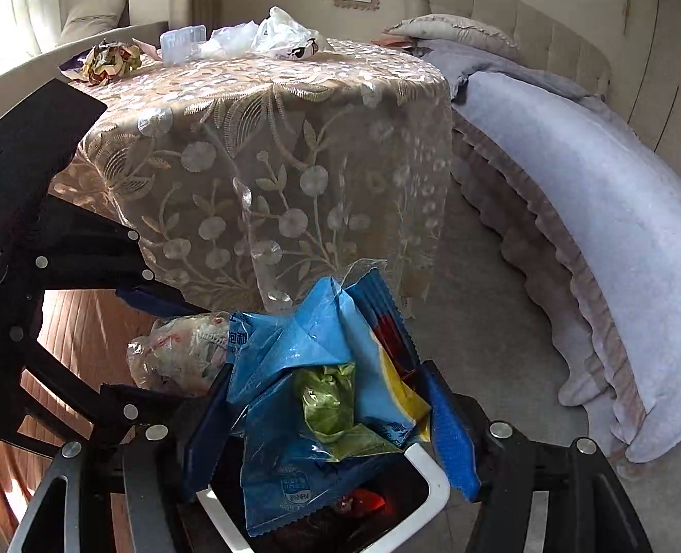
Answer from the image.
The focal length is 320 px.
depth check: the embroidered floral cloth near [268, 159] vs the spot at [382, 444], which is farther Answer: embroidered floral cloth near [268, 159]
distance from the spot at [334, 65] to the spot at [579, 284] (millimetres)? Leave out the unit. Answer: 664
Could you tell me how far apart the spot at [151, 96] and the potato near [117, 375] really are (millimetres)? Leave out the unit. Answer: potato not visible
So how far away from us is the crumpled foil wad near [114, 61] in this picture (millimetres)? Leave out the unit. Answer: 266
